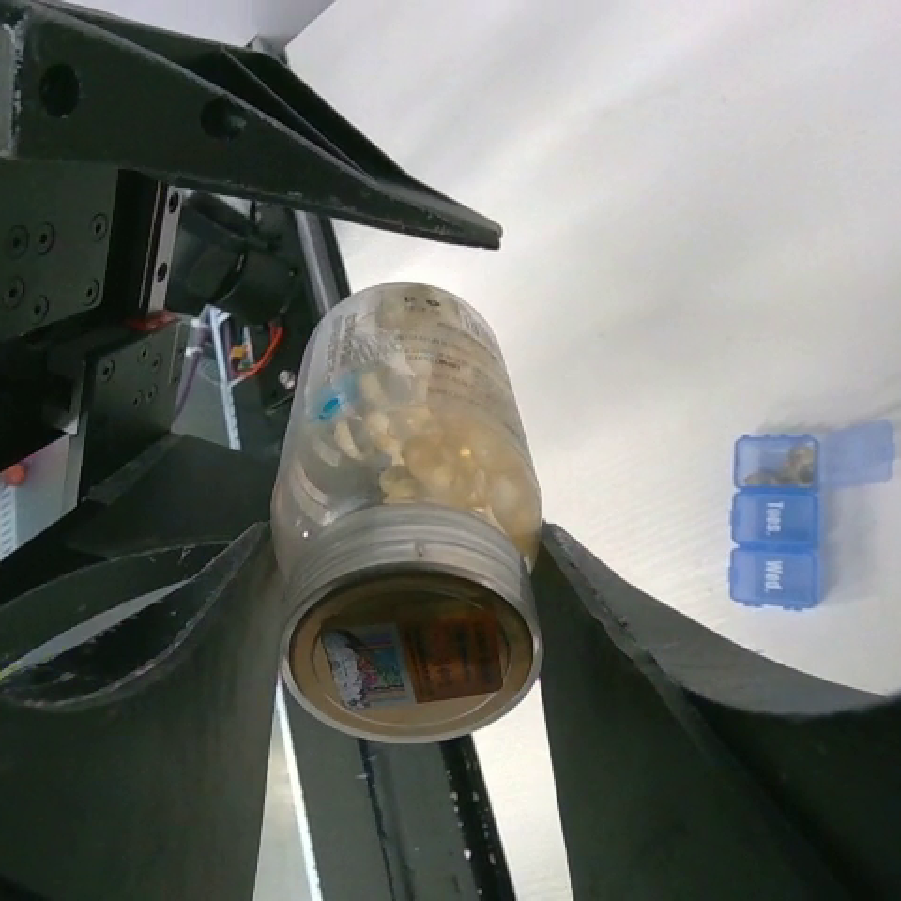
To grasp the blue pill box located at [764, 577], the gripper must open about 2.6 centimetres.
